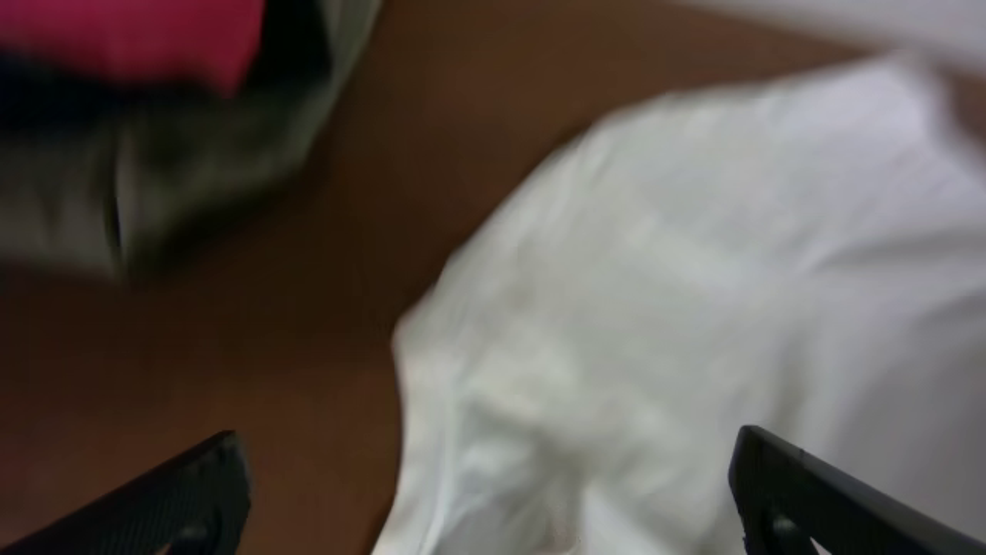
Estimate the left/right move needed to align the gripper with the black garment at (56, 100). In centimetres, please. Format: JSON Use signs: + is right. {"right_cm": -17.1}
How far to the side of the end effector does the white cloth at (717, 279) lie, in centimetres? Format: JSON Positive means right. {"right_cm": 10.6}
For the tool to point directly at the black garment, does it move up or down in the camera picture? Format: JSON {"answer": "up"}
